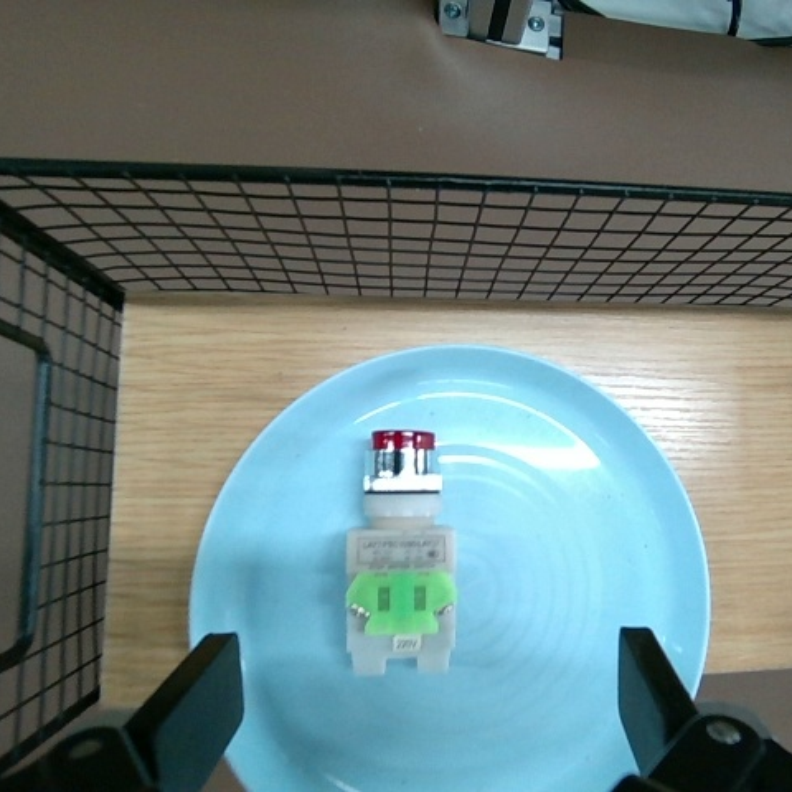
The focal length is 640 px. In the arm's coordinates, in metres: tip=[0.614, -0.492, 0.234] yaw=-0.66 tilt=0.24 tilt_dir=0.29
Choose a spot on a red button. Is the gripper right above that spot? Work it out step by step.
Red button: pixel (398, 553)
Where the gripper would land: (422, 602)
Gap right in the picture ≈ -0.008 m
Gap up in the picture ≈ 0.017 m
Picture right, in the arm's axes = (cos(yaw), sin(yaw)) = (cos(-0.66), sin(-0.66)) = (0.790, -0.613)
Picture up, in the arm's axes = (-sin(yaw), cos(yaw)) = (0.613, 0.790)
Move = gap right · picture right + gap up · picture up = -0.008 · (0.790, -0.613) + 0.017 · (0.613, 0.790) = (0.004, 0.018) m
Target = tip + move = (0.614, -0.492) + (0.004, 0.018) = (0.618, -0.474) m
Distance to move = √(0.004² + 0.018²) = 0.018 m
Lined up (within 0.02 m)? 0.018 < 0.02, so yes
